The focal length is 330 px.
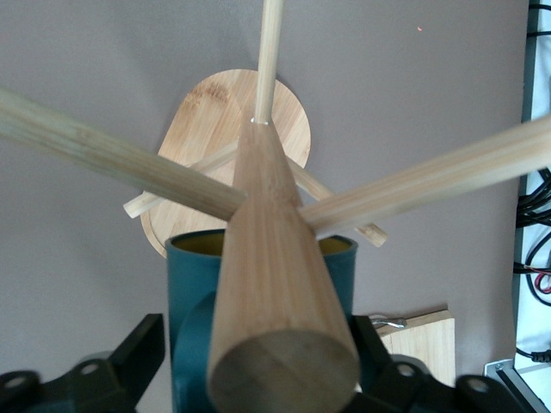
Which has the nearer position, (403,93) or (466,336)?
(403,93)

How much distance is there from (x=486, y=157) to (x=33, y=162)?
374 mm

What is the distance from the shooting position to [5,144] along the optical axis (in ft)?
1.01

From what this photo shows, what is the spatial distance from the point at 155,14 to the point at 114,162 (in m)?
0.26

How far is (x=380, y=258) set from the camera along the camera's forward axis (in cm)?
39.5

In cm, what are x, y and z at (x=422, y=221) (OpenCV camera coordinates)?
(16.4, 1.3, 37.9)

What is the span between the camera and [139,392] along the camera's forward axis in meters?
0.12

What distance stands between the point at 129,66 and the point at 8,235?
0.726 ft

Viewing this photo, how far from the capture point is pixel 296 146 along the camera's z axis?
32.0 cm

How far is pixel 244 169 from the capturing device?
12.0cm

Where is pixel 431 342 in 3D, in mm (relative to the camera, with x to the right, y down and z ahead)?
(202, 174, 436)

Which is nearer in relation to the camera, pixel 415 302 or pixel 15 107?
pixel 15 107

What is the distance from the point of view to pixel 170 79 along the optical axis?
0.30 metres

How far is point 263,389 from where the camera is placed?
6.3 centimetres

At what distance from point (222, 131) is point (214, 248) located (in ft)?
0.60

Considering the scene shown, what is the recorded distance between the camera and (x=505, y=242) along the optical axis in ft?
1.31

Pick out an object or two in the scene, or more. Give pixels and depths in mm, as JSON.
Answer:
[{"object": "cup", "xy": [194, 275], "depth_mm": 106}]

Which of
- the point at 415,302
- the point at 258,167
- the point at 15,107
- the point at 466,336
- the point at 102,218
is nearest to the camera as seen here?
the point at 15,107
